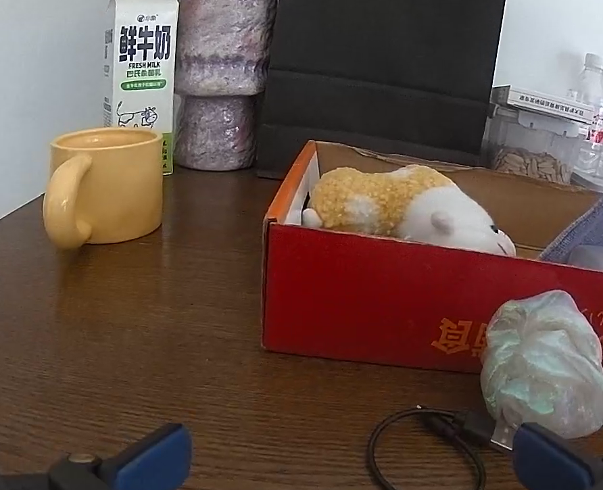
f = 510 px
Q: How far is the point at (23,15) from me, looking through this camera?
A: Approximately 66.2 cm
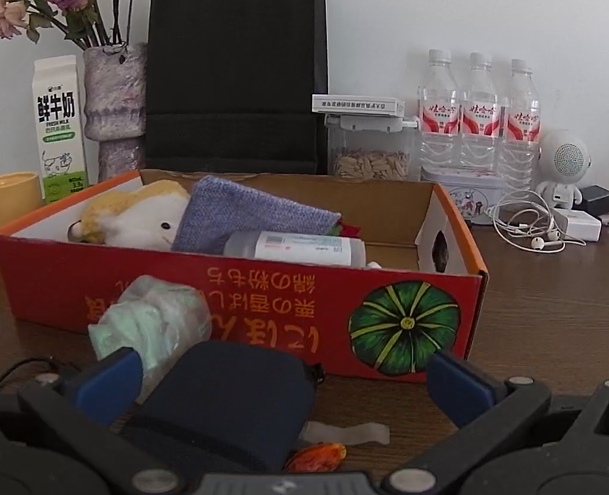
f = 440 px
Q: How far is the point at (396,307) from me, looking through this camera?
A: Approximately 22.3 cm
